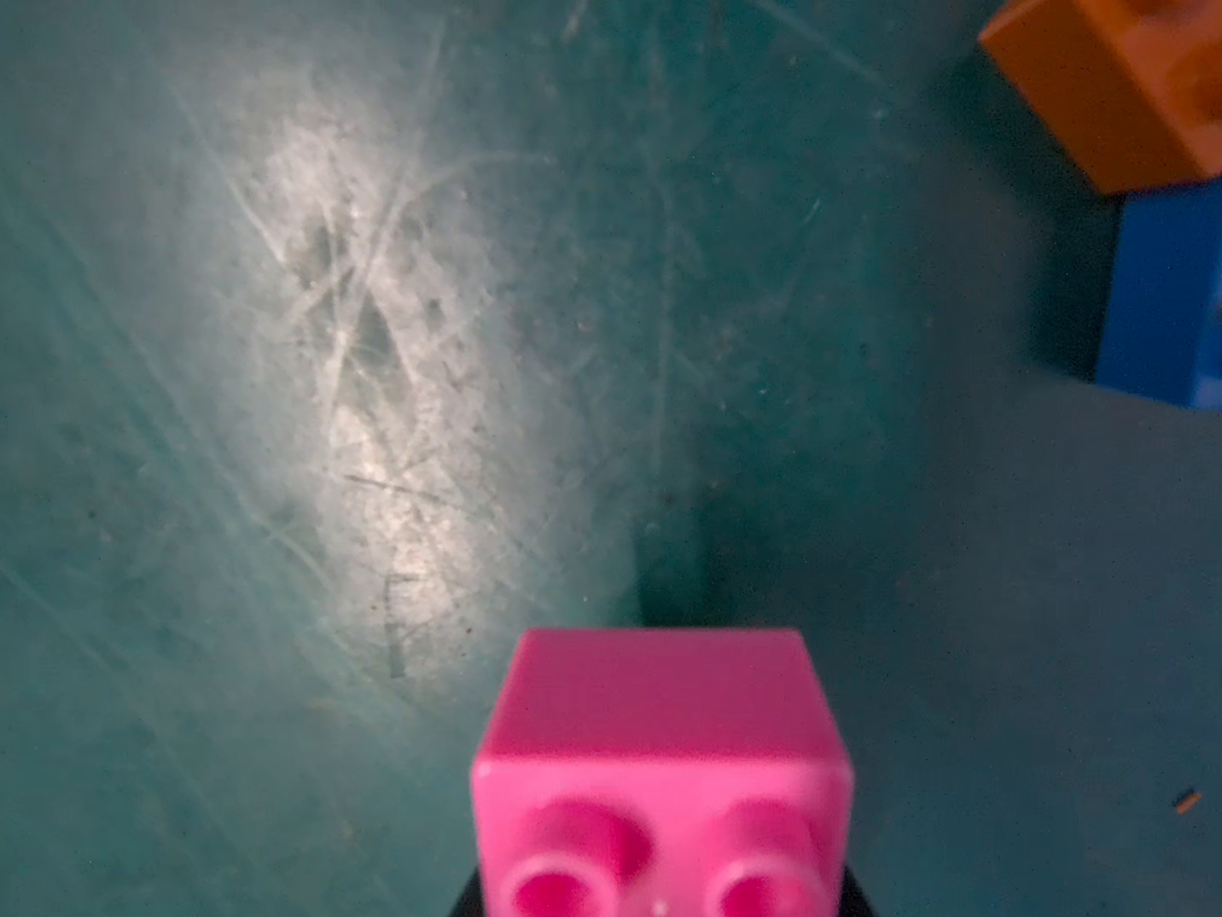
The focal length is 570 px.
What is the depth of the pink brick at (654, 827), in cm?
6.3
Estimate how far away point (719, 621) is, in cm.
11.2
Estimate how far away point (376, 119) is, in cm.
8.6
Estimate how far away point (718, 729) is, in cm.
6.5
